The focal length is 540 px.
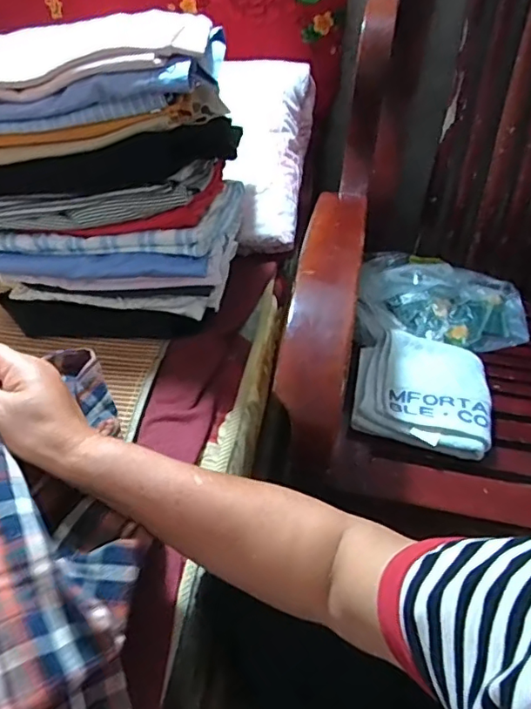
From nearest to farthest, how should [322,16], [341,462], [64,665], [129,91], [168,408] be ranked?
[64,665]
[129,91]
[168,408]
[341,462]
[322,16]

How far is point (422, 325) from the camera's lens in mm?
907

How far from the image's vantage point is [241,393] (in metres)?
0.648

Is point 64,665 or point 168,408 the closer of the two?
point 64,665

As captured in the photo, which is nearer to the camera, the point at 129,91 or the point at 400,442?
the point at 129,91

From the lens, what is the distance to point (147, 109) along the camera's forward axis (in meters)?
0.551

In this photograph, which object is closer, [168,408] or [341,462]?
[168,408]

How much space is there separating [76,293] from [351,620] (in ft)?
1.582

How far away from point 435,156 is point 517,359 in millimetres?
374

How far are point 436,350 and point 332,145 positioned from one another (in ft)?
1.483

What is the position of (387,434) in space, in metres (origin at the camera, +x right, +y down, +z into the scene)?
(0.160, 0.104, 0.713)

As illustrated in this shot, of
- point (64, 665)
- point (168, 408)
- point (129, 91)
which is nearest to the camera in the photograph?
point (64, 665)

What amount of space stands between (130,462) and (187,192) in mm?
324

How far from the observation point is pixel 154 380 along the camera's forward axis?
2.022ft

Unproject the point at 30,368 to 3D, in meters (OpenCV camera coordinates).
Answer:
(-0.183, 0.010, 0.422)

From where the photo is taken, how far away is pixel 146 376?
61.6 cm

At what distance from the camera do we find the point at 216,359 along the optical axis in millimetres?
660

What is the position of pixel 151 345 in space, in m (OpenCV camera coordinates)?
(-0.137, -0.011, 0.658)

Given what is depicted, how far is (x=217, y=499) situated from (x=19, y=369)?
7.13 inches

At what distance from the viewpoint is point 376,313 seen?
0.855 meters

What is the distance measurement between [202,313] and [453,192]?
0.553 meters

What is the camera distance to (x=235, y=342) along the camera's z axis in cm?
68.6

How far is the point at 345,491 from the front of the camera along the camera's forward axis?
660 millimetres
